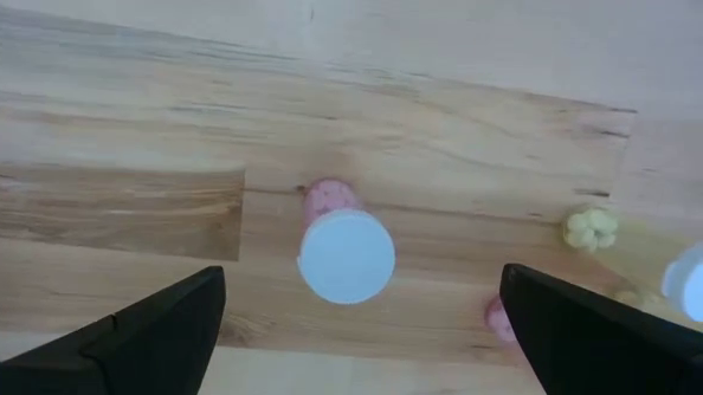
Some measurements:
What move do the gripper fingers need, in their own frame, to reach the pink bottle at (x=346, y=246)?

0.5 centimeters left, 1.3 centimeters up, 0.4 centimeters back

